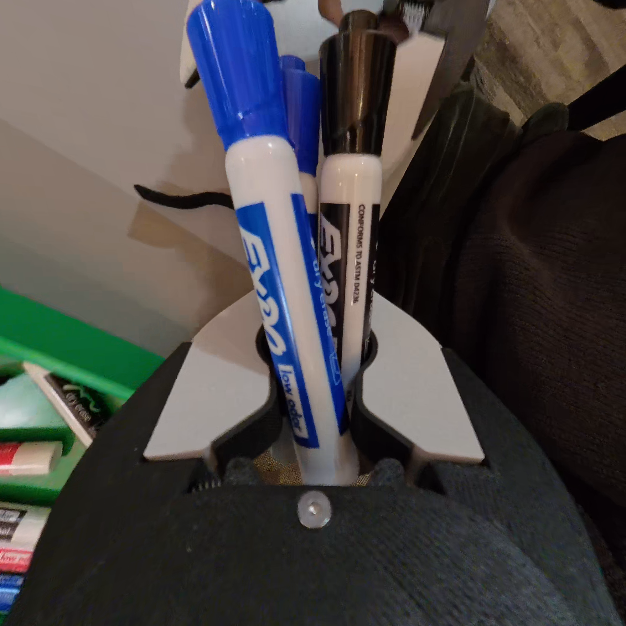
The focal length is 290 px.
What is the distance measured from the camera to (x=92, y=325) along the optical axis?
193 mm

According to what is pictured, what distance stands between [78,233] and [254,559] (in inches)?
8.54

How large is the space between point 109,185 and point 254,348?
0.174m

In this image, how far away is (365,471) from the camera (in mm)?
266

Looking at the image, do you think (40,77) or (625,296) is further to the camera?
(625,296)

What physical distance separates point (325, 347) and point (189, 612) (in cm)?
5.2

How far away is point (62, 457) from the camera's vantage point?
19.5cm

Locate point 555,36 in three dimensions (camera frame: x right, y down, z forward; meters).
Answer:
(1.012, -1.146, 1.171)

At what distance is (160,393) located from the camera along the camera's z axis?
77mm

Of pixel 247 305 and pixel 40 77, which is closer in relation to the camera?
pixel 247 305

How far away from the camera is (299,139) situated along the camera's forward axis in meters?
0.077

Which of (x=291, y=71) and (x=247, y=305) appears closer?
(x=291, y=71)

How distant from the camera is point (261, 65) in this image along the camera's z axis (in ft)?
0.192

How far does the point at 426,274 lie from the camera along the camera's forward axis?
0.333 metres

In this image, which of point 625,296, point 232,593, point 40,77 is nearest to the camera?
point 232,593

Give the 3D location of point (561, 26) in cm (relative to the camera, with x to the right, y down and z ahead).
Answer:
(103.6, -118.9, 117.2)

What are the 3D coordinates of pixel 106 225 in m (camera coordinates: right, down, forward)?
(-0.133, -0.056, 0.190)

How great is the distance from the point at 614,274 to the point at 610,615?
10.96 inches

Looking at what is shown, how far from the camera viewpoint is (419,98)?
14.4 cm

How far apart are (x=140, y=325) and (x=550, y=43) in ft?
6.048

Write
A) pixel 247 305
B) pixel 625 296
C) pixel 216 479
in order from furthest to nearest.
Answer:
pixel 625 296 → pixel 247 305 → pixel 216 479

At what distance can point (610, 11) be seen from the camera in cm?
124.5

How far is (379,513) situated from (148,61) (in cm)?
26.5
